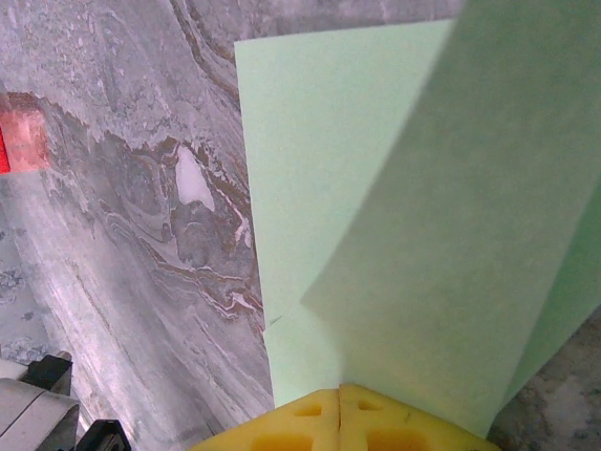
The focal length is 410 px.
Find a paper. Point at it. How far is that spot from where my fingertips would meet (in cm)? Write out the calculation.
Where the fingertips would meet: at (340, 407), depth ≈ 9.3 cm
Paper: at (426, 159), depth ≈ 6.1 cm
Forward = object depth - fingertip depth = 6.1 - 9.3 = -3.2 cm
Right of the fingertips ≈ 1.2 cm
Down from the fingertips ≈ -4.9 cm
Straight-line distance = sqrt(forward^2 + right^2 + down^2) = sqrt((-3.2)^2 + 1.2^2 + (-4.9)^2) = 6.0 cm
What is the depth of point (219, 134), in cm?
10.0
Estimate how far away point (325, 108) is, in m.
0.072
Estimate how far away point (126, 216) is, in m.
0.170
